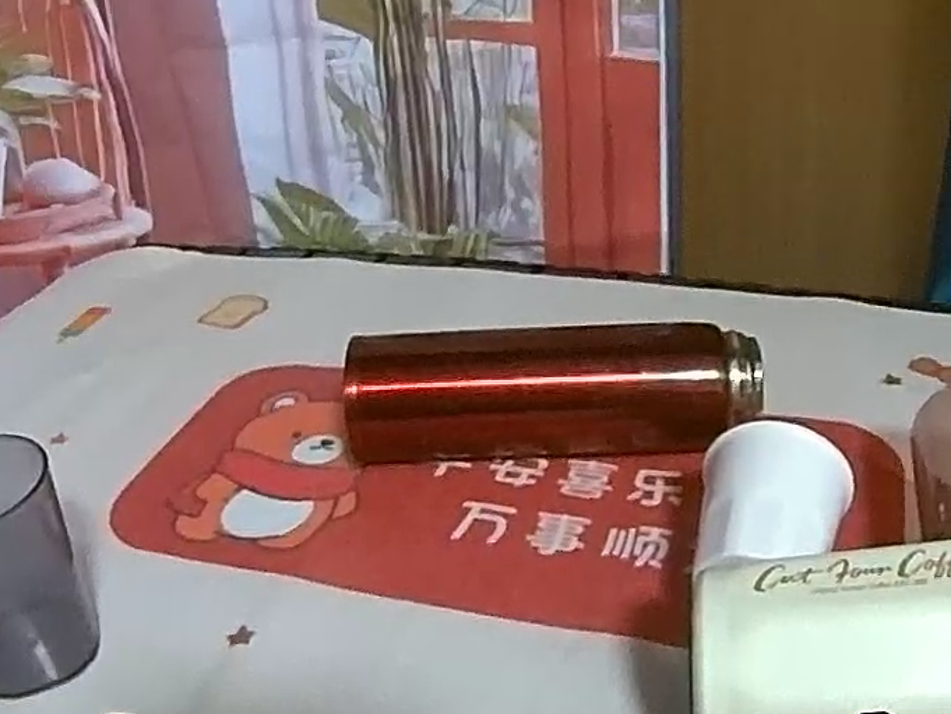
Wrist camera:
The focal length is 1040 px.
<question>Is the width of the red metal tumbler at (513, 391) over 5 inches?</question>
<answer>no</answer>
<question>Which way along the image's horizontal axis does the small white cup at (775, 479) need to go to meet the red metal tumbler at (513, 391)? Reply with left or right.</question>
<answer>left</answer>
